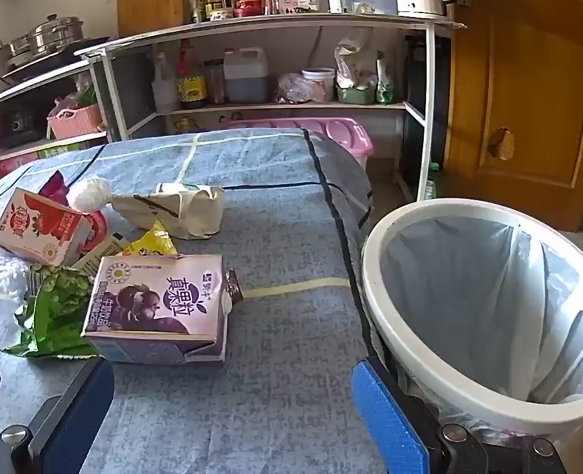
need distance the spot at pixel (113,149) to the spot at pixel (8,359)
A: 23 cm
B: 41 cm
B
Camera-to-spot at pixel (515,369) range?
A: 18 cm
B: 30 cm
B
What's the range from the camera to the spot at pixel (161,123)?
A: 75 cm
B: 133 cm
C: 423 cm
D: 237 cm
B
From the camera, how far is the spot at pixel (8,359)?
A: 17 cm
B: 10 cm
A
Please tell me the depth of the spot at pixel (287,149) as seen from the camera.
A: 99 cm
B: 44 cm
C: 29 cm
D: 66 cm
B
